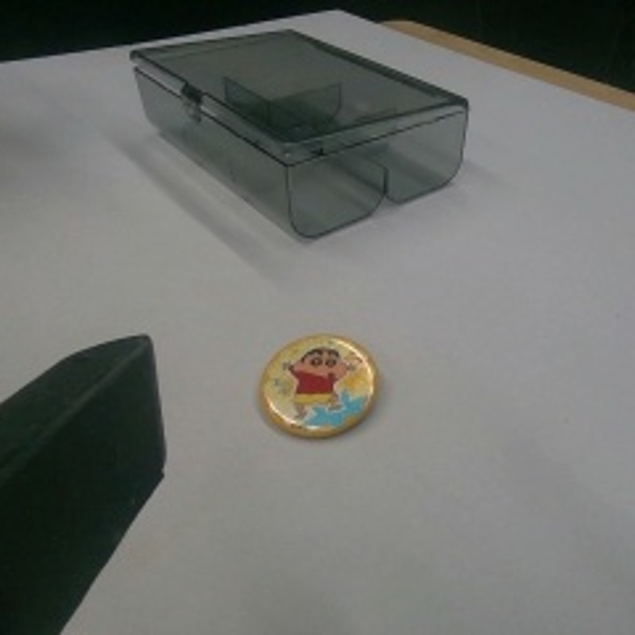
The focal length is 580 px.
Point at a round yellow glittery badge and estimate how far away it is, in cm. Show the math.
Pixel: (318, 377)
Endpoints: (263, 384), (377, 384)
Apparent size = 377 - 263 = 114 px
Physical size ≈ 4.2 cm
Distance = focal length × physical size / apparent size = 580 × 4.2 / 114 = 21.4 cm
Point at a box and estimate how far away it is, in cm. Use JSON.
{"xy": [324, 133], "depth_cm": 27.4}
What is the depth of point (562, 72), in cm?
57.8
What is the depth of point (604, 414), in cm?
21.3
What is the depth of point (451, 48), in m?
0.615
